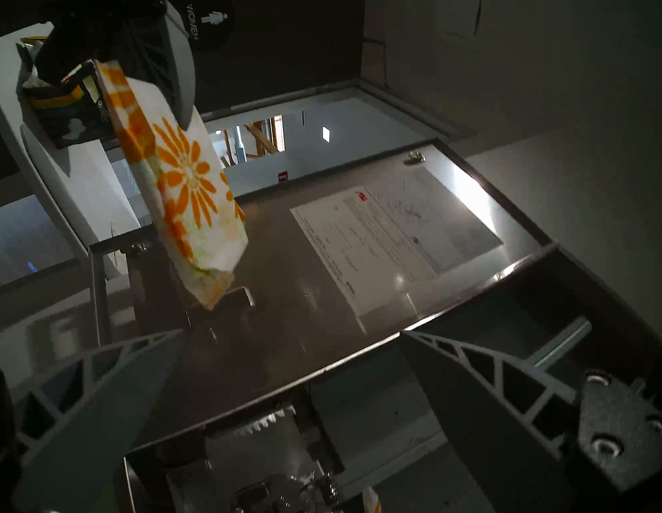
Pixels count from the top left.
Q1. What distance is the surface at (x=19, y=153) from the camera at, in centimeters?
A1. The depth is 31.8 centimeters.

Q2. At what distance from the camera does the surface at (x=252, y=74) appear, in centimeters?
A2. Its depth is about 162.0 centimeters.

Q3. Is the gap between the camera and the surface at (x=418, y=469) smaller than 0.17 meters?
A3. No

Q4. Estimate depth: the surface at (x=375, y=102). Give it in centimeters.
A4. The surface at (x=375, y=102) sits about 194.2 centimeters away.

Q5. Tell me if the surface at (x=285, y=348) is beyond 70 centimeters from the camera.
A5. No

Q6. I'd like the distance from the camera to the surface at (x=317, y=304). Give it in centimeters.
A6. That's 42.3 centimeters.

